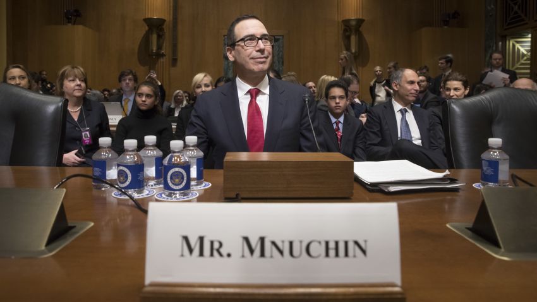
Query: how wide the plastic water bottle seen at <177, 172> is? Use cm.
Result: Approx. 5.4 cm
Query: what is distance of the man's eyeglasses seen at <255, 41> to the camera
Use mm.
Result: Approx. 2137 mm
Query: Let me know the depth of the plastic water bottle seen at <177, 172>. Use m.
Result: Approx. 1.527 m
